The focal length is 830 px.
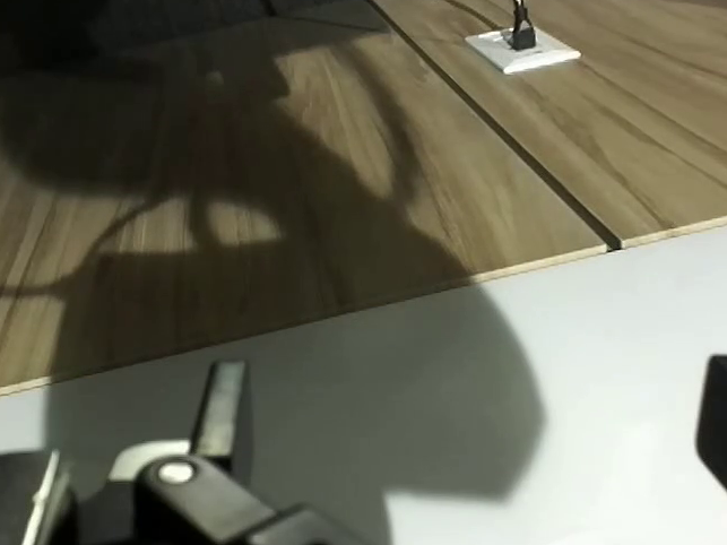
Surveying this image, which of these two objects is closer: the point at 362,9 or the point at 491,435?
the point at 491,435

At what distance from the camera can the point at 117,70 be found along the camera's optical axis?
3.854 ft

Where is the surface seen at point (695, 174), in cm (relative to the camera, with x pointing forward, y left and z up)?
(63.4, -24.8, 7.3)

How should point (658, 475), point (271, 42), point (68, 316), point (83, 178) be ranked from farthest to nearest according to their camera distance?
point (271, 42)
point (83, 178)
point (68, 316)
point (658, 475)

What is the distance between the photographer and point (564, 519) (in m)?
0.38

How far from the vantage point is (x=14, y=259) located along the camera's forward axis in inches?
26.96

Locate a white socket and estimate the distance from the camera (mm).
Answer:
(528, 59), 909 mm

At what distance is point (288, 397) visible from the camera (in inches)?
18.78

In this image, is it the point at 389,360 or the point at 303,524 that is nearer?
the point at 303,524

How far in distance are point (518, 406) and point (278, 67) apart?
72.0 cm

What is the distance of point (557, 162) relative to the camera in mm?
690

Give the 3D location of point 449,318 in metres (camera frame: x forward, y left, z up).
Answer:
(0.522, -0.054, -0.029)

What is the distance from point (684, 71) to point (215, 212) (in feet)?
1.55

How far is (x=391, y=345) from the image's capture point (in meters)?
0.51

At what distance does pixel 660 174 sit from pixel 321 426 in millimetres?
352

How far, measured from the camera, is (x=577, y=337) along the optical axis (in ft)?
1.61

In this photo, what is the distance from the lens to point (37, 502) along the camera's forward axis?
0.10 metres

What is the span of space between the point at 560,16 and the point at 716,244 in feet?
1.92
